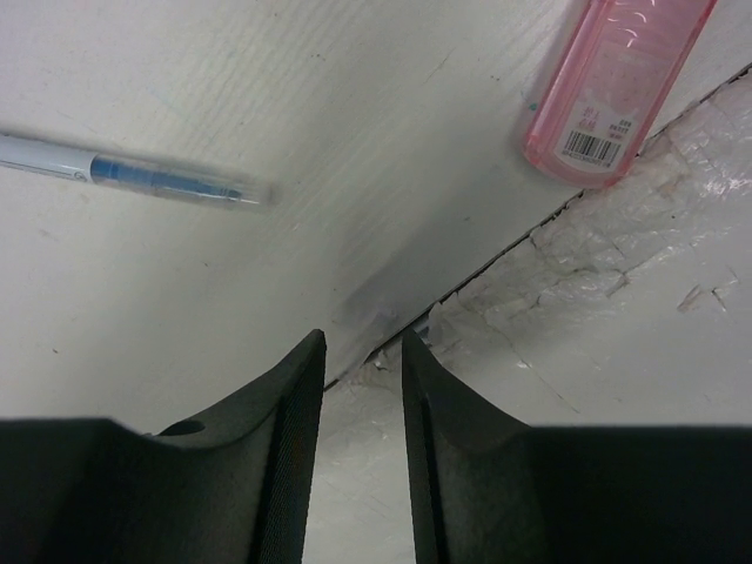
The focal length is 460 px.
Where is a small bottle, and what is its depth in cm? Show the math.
Position in the image: (630, 46)
Endpoints: (565, 52), (662, 103)
Apparent size = √((662 − 565)² + (103 − 52)²) = 110 px
Real size ≈ 2.6 cm
Depth = focal length × real size / apparent size = 460 × 2.6 / 110 = 10.9 cm
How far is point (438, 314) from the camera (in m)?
0.152
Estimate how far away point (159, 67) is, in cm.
12.7
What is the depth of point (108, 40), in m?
0.126
